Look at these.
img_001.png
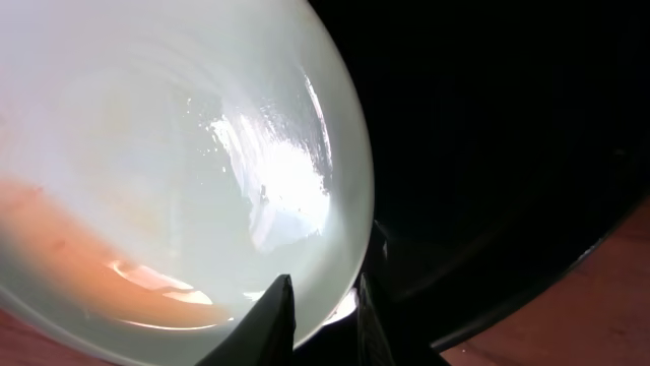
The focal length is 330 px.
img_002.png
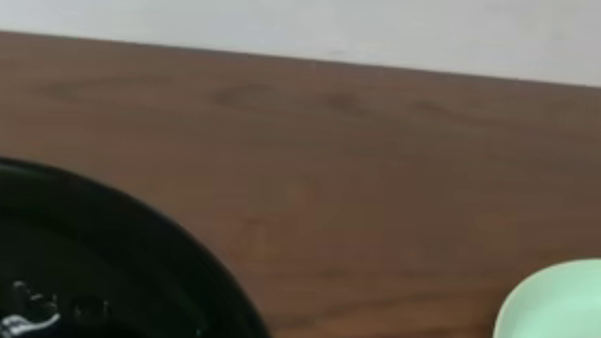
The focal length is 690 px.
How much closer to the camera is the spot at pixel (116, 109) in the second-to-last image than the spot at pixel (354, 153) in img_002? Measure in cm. 35.2
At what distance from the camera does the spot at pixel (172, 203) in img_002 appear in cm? 40.4
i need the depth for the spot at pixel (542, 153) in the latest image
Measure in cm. 52.5
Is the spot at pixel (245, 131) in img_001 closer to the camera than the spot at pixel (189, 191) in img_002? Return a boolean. true
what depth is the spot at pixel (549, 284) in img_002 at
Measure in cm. 34.8
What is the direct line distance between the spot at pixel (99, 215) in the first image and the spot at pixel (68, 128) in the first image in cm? 3.9
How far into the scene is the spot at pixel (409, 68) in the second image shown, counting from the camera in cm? 62.6
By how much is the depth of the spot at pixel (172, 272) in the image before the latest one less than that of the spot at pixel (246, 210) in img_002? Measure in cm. 26.6
